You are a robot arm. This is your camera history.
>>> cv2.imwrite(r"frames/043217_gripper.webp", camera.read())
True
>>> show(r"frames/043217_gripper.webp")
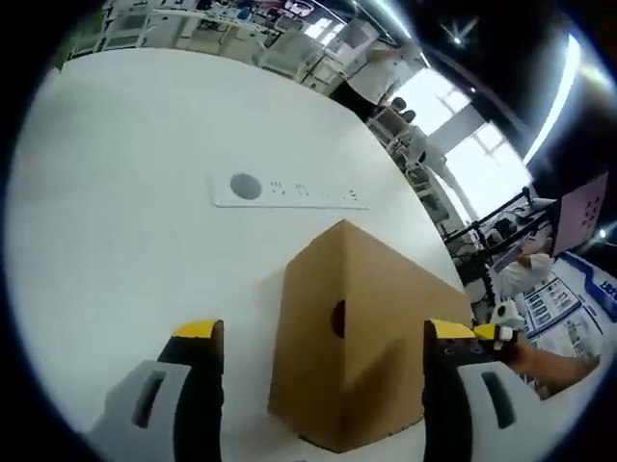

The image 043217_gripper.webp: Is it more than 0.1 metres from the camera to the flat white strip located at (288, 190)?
Yes
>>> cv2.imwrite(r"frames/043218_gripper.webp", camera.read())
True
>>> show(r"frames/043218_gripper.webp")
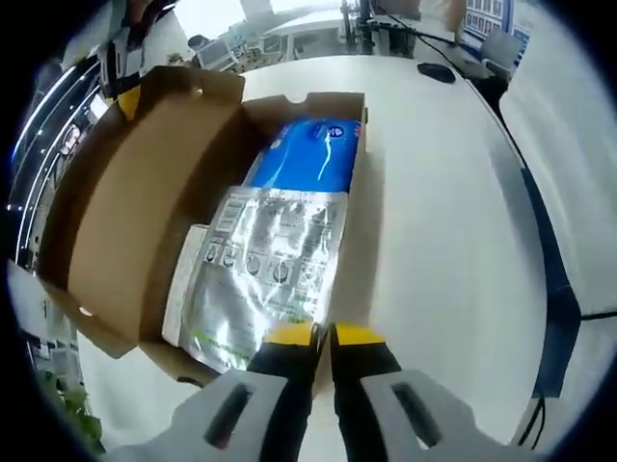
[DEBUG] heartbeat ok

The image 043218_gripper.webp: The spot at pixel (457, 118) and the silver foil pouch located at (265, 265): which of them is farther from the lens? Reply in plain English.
Measured from the camera, the farther of the spot at pixel (457, 118) and the silver foil pouch located at (265, 265) is the spot at pixel (457, 118).
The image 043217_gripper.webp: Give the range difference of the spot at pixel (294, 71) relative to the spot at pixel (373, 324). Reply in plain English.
The range offset of the spot at pixel (294, 71) beyond the spot at pixel (373, 324) is 1.584 metres.
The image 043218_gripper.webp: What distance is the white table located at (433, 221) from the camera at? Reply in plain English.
The white table located at (433, 221) appears at a camera distance of 0.197 metres.
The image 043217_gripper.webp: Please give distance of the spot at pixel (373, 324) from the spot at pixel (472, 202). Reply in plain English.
Between the spot at pixel (373, 324) and the spot at pixel (472, 202), the distance is 5.184 metres.
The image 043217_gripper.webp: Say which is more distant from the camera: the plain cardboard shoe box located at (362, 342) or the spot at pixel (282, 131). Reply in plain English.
Seen from the camera, of the plain cardboard shoe box located at (362, 342) and the spot at pixel (282, 131) the further one is the spot at pixel (282, 131).
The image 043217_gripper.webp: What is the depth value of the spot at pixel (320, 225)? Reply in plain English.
The spot at pixel (320, 225) lies at roughly 0.287 metres from the camera.
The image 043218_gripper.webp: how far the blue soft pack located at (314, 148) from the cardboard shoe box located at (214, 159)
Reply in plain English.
Measured in 3D, the distance from the blue soft pack located at (314, 148) to the cardboard shoe box located at (214, 159) is 0.108 metres.
